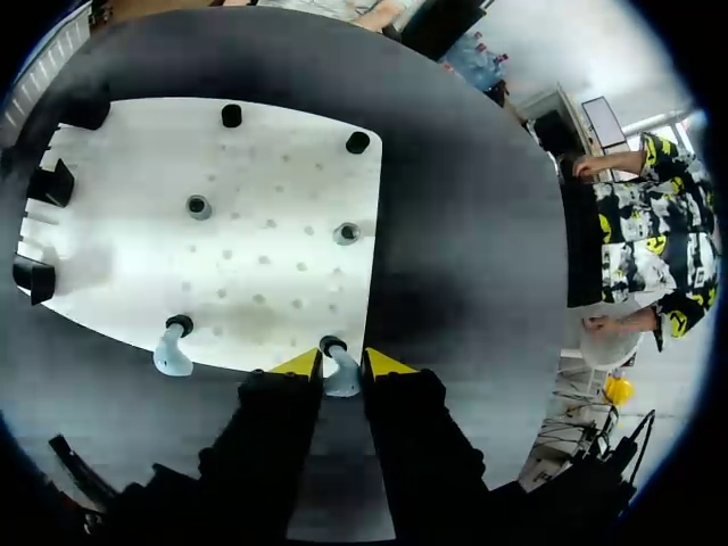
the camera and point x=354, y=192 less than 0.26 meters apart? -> Yes.
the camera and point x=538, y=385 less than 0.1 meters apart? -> No.
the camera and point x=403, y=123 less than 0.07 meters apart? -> No.
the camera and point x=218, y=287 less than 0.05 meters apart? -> No.
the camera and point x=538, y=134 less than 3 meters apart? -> Yes.
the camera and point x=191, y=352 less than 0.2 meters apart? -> Yes.
